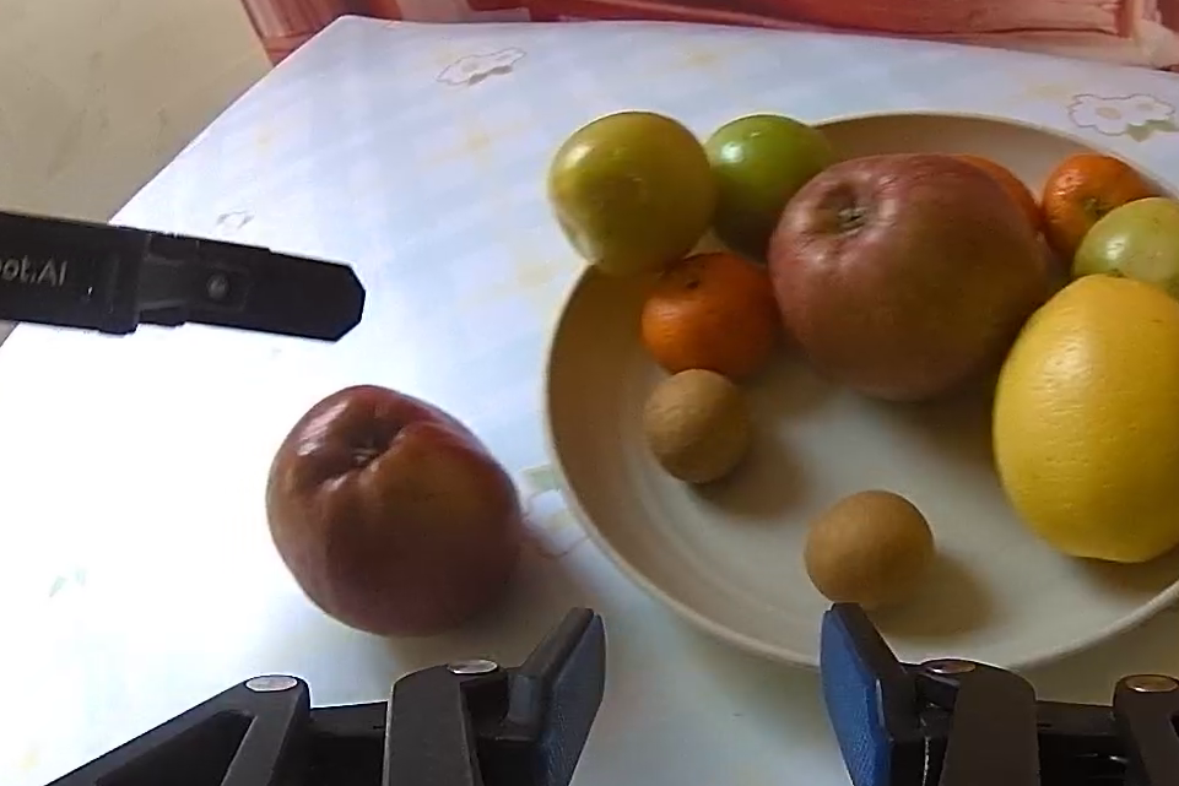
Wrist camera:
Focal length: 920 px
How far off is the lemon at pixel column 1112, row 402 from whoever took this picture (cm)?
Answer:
Its depth is about 17.2 cm.
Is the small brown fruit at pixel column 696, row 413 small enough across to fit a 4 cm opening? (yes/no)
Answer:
yes
